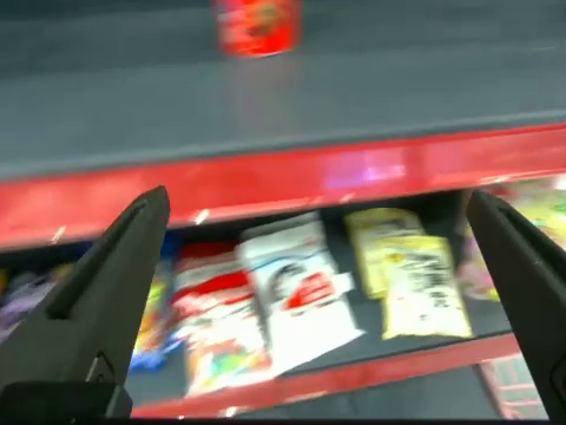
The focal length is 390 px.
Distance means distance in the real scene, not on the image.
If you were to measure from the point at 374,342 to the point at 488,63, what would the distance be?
430 millimetres

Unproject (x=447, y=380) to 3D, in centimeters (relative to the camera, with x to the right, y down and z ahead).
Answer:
(41.0, 41.9, 94.5)

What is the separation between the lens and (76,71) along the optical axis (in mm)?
368

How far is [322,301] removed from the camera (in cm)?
61.7

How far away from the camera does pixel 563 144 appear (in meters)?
0.294

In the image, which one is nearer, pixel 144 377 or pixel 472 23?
pixel 472 23

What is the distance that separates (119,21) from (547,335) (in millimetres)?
516

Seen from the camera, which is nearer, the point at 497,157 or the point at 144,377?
the point at 497,157

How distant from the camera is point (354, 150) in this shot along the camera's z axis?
0.894 ft

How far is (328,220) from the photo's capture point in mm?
778

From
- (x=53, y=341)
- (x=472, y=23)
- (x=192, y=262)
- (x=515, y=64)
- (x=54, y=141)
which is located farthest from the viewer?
(x=192, y=262)

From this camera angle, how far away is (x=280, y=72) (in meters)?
0.355

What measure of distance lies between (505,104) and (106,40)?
396 mm

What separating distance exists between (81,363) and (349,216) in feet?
2.373

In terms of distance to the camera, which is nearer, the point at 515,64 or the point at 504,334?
the point at 515,64

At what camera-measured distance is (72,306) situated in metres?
0.083

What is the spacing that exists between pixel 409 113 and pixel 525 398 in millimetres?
951

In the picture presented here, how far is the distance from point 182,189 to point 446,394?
0.932 meters

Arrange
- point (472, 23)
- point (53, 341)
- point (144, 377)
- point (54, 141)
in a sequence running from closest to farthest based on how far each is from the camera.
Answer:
1. point (53, 341)
2. point (54, 141)
3. point (472, 23)
4. point (144, 377)

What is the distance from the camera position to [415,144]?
277mm

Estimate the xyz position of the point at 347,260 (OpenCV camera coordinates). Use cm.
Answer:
(11.9, 9.0, 71.3)

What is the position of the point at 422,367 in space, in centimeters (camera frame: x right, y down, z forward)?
(22.7, 25.3, 61.9)

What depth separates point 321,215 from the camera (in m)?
0.767
